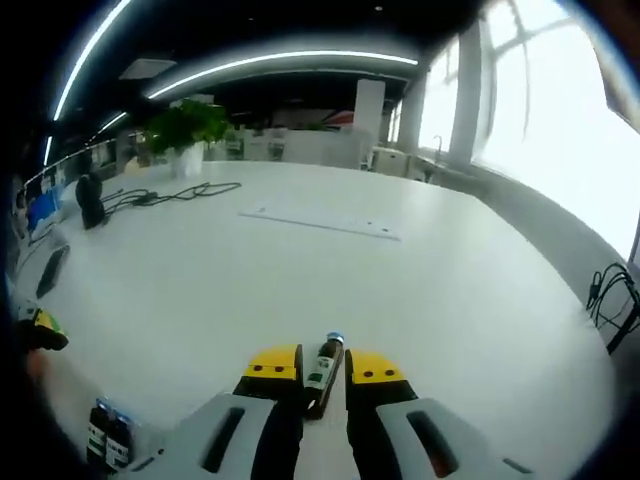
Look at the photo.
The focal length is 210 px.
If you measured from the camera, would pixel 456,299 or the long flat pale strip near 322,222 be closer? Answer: Pixel 456,299.
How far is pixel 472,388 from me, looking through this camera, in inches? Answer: 4.5 inches.
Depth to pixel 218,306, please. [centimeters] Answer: 17.5 centimeters.
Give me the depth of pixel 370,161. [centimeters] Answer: 266.0 centimeters.
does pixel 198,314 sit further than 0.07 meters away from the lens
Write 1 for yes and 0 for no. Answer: 1
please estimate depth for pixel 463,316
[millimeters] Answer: 188 millimeters.
